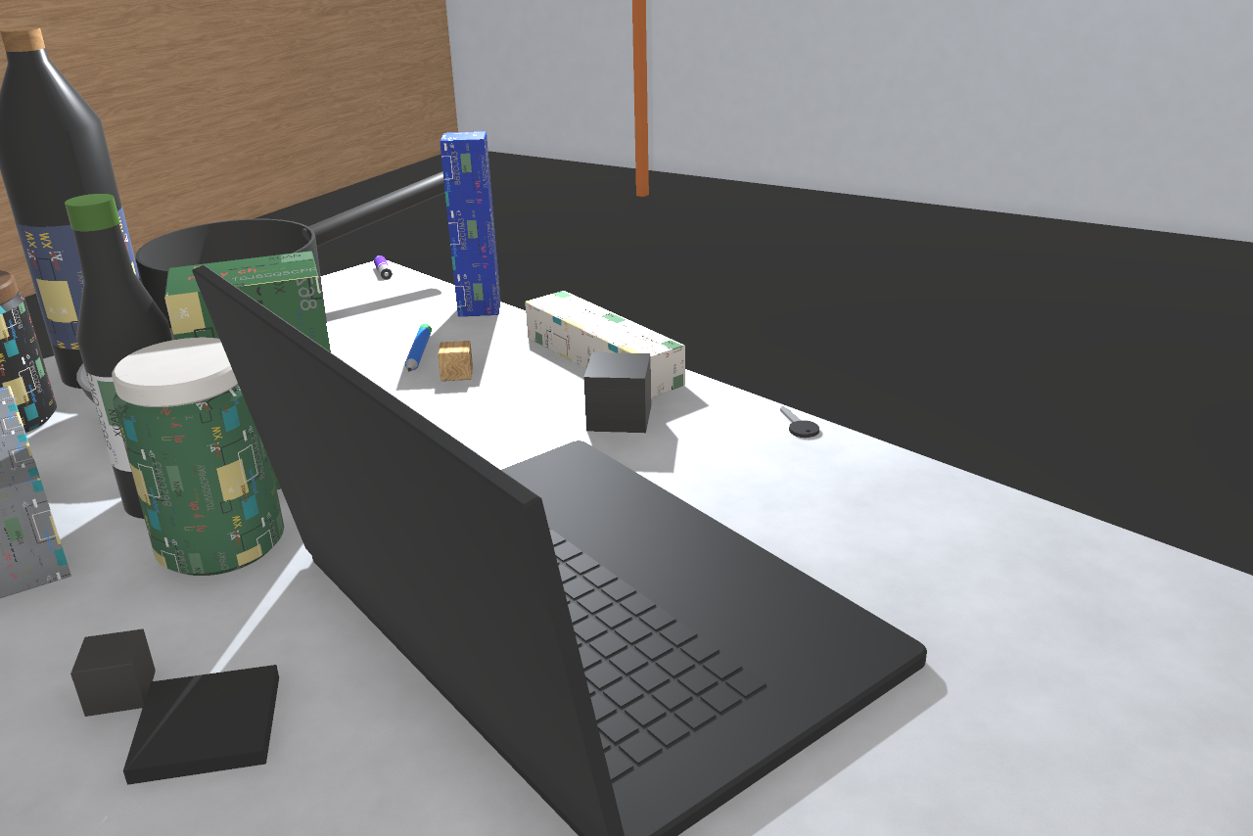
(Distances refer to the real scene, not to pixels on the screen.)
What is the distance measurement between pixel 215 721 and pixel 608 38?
4273 mm

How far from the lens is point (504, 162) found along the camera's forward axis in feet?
15.86

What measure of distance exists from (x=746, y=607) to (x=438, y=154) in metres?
4.63

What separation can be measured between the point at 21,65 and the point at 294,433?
20.52 inches

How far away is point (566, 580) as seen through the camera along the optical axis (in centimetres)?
68.8

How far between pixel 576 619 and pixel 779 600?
0.13m

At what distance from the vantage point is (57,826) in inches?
21.06

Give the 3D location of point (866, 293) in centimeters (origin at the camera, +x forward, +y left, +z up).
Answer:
(325.4, -72.9, 37.8)

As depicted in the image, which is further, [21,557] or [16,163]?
[16,163]

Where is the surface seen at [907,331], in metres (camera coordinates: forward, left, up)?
(2.982, -0.782, 0.241)

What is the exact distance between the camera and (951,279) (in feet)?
10.96

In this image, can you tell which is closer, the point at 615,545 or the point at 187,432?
the point at 187,432

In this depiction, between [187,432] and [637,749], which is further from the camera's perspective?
[187,432]

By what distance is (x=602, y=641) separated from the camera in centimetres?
63.2

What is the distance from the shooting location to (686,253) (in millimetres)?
3634

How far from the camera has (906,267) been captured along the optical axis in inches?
135.74

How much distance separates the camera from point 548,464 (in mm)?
824
